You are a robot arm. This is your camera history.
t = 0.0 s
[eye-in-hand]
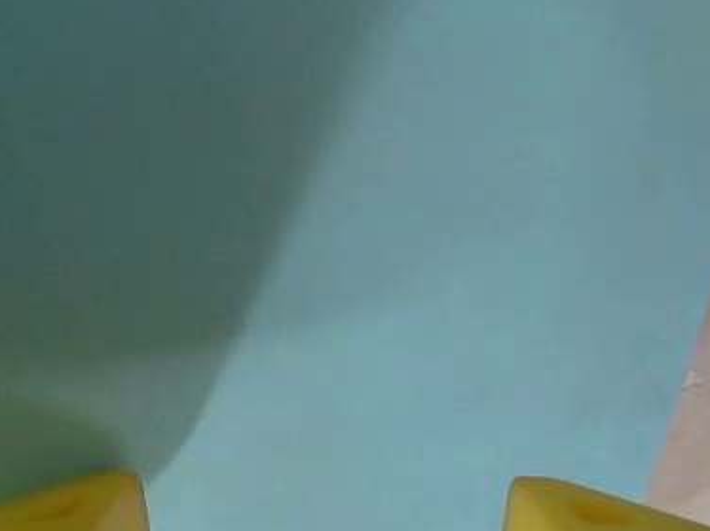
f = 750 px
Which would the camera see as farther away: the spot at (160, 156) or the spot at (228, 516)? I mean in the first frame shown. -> The spot at (228, 516) is farther.
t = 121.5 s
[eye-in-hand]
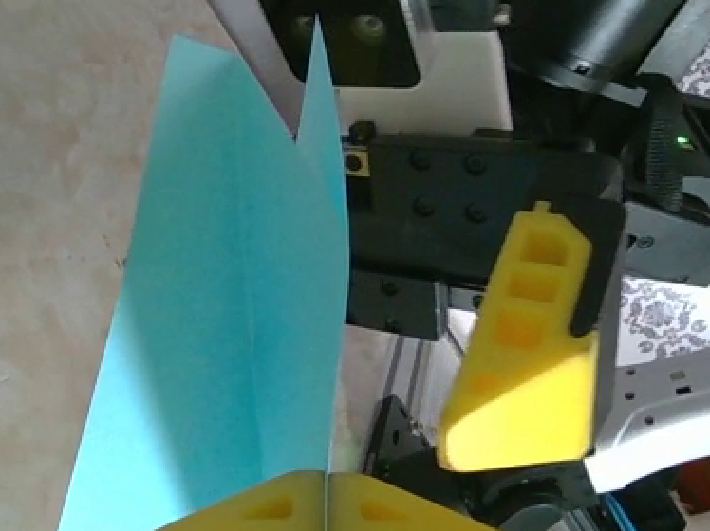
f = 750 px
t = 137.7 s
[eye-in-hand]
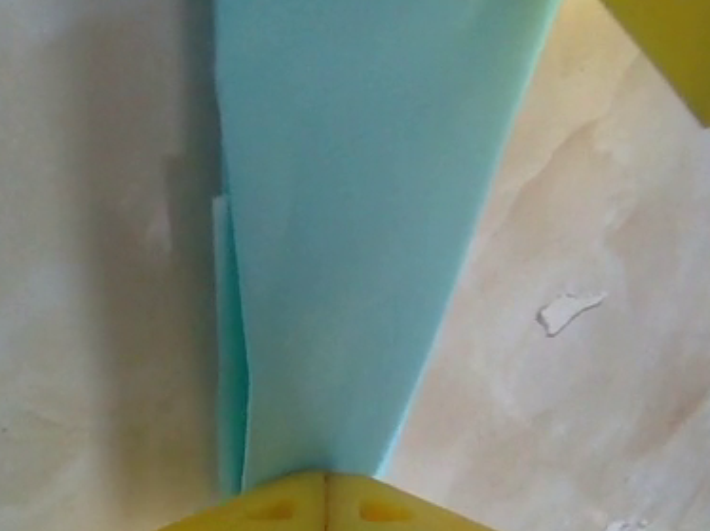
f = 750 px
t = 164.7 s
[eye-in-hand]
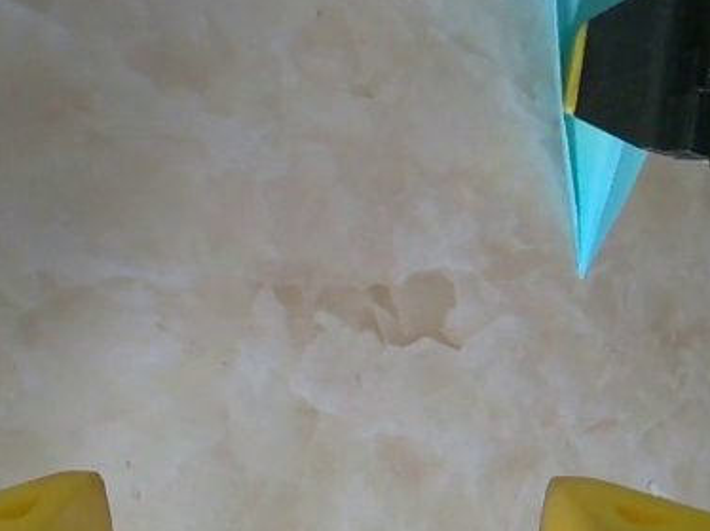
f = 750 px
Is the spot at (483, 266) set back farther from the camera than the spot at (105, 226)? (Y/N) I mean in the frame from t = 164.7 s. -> Y
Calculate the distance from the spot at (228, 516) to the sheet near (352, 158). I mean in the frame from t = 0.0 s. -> Best guess: 5.6 centimetres.
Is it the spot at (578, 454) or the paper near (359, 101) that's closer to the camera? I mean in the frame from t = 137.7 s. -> The paper near (359, 101) is closer.
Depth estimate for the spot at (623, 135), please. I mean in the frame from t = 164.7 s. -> The camera is 26.6 centimetres from the spot at (623, 135).
